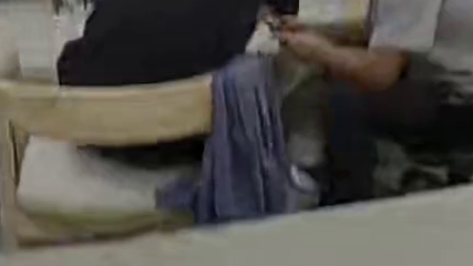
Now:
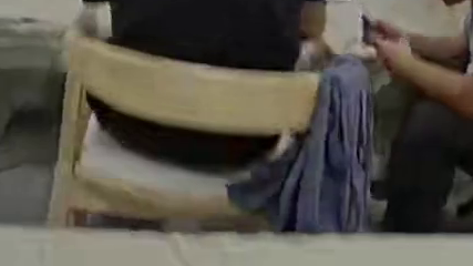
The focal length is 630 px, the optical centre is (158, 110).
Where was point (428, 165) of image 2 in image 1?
[353, 141]
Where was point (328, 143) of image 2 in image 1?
[232, 138]
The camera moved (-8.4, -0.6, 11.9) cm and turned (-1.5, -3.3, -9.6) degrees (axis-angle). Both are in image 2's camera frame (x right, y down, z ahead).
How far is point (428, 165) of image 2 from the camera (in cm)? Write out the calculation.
Match in image 1: (353, 141)
Lens distortion: too large to triangulate
Depth by eye ≈ 143.5 cm
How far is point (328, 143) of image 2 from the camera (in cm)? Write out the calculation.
Match in image 1: (232, 138)
Lens distortion: small
With the camera's turn undone = (232, 138) rotated by (1.5, 3.3, 9.6) degrees = (264, 137)
Shift in x = 264 - 328 = -64 px
Pixels from centre = 264 - 158 = 106 px
Depth = (focal length · move right - pixels from centre · move ahead) / shift = (630 · (-8.4) - 106 · 11.9) / (-64) = (-5292 - 1261.4) / (-64) = -6553.4 / (-64) = 102.4 cm
